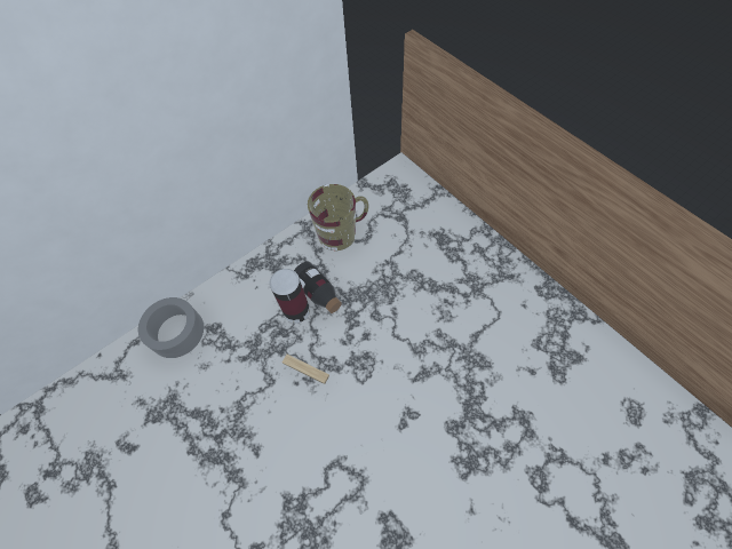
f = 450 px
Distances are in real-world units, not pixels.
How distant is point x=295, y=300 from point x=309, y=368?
About 0.134 m.
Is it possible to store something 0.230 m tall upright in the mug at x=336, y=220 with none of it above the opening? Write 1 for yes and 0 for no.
0
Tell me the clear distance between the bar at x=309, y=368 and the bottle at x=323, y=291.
About 0.107 m.
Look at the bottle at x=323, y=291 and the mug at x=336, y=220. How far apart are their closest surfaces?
About 0.057 m.
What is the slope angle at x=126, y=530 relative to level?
About 0°.
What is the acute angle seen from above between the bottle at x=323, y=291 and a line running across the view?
About 49°.
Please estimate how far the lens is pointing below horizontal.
About 61°.
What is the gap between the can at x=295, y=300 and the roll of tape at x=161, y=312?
About 0.162 m.
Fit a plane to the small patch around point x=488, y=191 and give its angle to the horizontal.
About 90°.
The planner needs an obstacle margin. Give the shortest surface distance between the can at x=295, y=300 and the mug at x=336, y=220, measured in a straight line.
About 0.125 m.
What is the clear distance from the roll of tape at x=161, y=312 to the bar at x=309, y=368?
About 0.176 m.
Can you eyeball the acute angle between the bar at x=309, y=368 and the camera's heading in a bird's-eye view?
About 59°.
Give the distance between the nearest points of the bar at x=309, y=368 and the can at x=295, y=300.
About 0.066 m.
